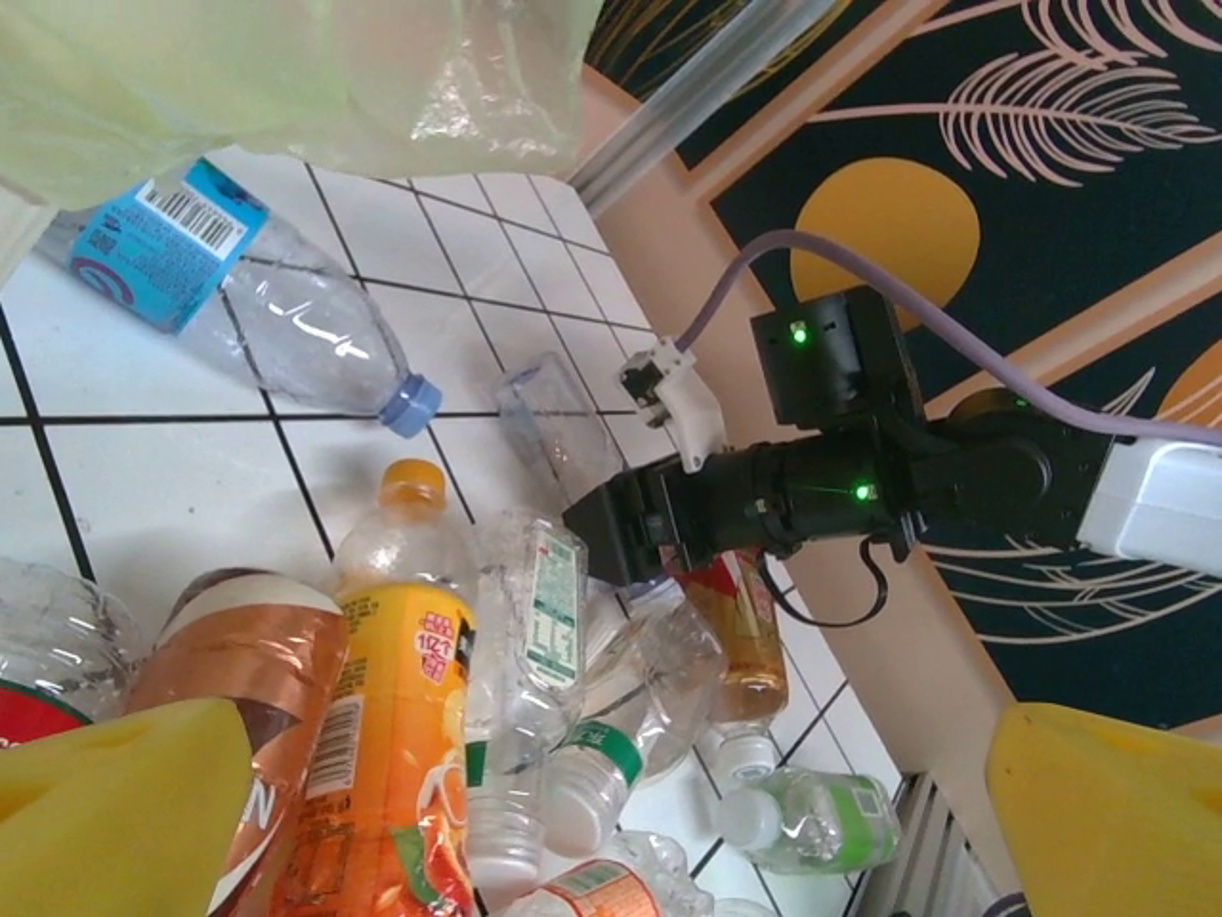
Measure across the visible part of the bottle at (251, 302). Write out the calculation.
Physical size ≈ 7.0 cm
Endpoints: (213, 363), (297, 233)
Size in the image = sqrt((297 - 213)^2 + (363 - 233)^2) = 155 px
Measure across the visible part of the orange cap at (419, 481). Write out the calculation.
Physical size ≈ 2.8 cm
Endpoints: (383, 479), (444, 483)
Size in the image = sqrt((444 - 383)^2 + (483 - 479)^2) = 61 px
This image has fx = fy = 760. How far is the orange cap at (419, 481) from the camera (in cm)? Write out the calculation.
Depth = focal length * physical size / size in the image = 760 * 2.8 / 61 = 34.9 cm
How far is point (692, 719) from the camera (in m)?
0.434
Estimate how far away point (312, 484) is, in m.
0.359
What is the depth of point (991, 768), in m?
0.094
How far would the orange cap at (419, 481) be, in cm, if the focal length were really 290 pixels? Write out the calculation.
Depth = focal length * physical size / size in the image = 290 * 2.8 / 61 = 13.3 cm
